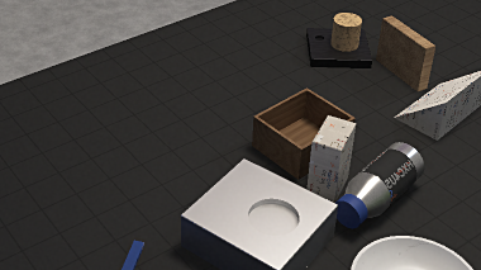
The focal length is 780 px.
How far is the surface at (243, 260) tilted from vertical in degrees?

1

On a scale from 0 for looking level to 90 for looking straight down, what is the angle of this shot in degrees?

39

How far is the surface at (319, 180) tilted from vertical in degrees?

0

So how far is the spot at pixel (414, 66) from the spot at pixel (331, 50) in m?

0.110

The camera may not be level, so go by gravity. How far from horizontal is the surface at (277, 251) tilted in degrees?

0

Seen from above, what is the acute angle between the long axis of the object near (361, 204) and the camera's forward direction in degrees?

39

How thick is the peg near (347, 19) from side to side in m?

0.035

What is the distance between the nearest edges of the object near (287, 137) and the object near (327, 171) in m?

0.005

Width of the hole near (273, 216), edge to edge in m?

0.047

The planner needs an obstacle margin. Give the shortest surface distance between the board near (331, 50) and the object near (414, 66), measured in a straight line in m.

0.008

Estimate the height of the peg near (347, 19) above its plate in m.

0.036

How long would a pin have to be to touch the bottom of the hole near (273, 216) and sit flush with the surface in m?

0.007

